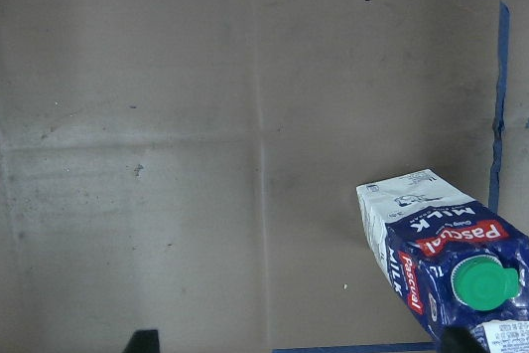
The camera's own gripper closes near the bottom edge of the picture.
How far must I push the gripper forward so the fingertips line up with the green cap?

4.5 inches

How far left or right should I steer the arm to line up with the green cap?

4.7 inches right

